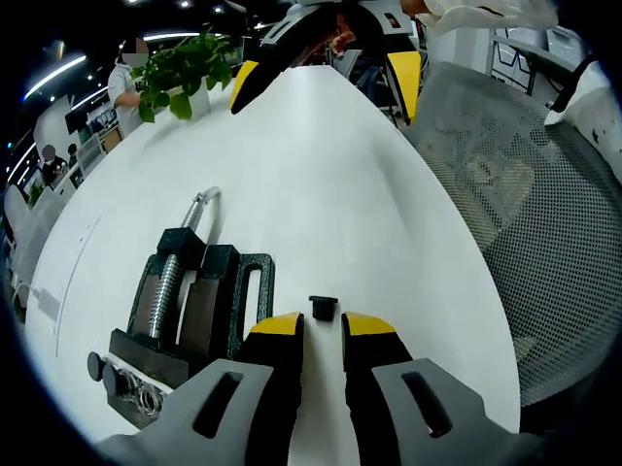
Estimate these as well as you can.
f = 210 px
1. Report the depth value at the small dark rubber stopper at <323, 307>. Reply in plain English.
The small dark rubber stopper at <323, 307> lies at roughly 121 millimetres from the camera.
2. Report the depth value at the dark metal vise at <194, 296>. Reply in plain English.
The dark metal vise at <194, 296> lies at roughly 113 millimetres from the camera.
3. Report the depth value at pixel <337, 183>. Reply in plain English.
Pixel <337, 183> lies at roughly 223 millimetres from the camera.
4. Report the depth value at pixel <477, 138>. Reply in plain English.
Pixel <477, 138> lies at roughly 174 millimetres from the camera.
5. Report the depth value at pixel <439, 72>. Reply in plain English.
Pixel <439, 72> lies at roughly 201 millimetres from the camera.
